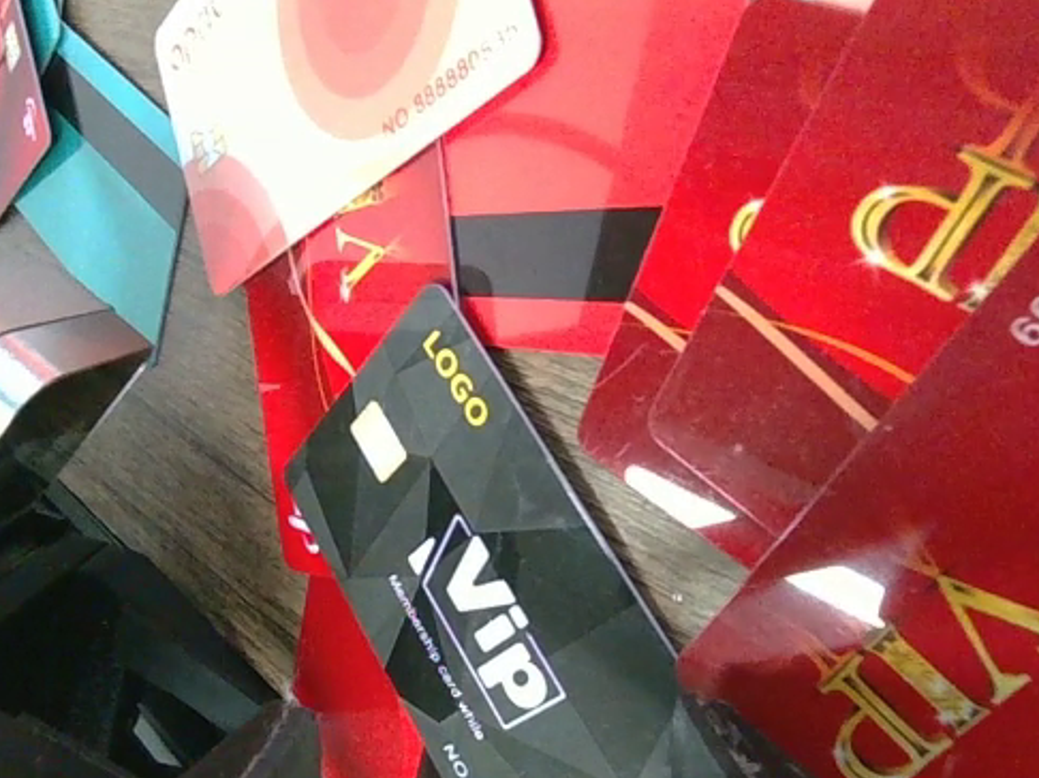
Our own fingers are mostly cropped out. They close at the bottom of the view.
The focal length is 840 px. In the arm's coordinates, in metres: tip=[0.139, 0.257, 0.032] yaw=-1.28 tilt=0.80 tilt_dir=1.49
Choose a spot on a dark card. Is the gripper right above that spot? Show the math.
Dark card: at (512, 631)
Where the gripper would land: (604, 692)
Offset right in the image: about -0.015 m
Offset up in the image: about 0.005 m
Image right, in the arm's axes = (cos(yaw), sin(yaw)) = (cos(-1.28), sin(-1.28)) = (0.287, -0.958)
Image up, in the arm's axes = (-sin(yaw), cos(yaw)) = (0.958, 0.287)
Move = offset right * image right + offset up * image up = -0.015 * (0.287, -0.958) + 0.005 * (0.958, 0.287) = (0.000, 0.016) m
New position = tip + move = (0.139, 0.257) + (0.000, 0.016) = (0.139, 0.273) m
Distance to move = sqrt(0.000^2 + 0.016^2) = 0.016 m
Lined up (within 0.02 m)? 0.016 < 0.02, so yes
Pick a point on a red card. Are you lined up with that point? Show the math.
Red card: at (971, 107)
Where the gripper would land: (604, 692)
Offset right in the image: about 0.039 m
Offset up in the image: about 0.068 m
Image right, in the arm's axes = (cos(yaw), sin(yaw)) = (cos(-1.28), sin(-1.28)) = (0.287, -0.958)
Image up, in the arm's axes = (-sin(yaw), cos(yaw)) = (0.958, 0.287)
Move = offset right * image right + offset up * image up = 0.039 * (0.287, -0.958) + 0.068 * (0.958, 0.287) = (0.076, -0.018) m
New position = tip + move = (0.139, 0.257) + (0.076, -0.018) = (0.215, 0.239) m
Distance to move = sqrt(0.076^2 + (-0.018)^2) = 0.078 m
Lined up (within 0.02 m)? 0.078 >= 0.02, so no
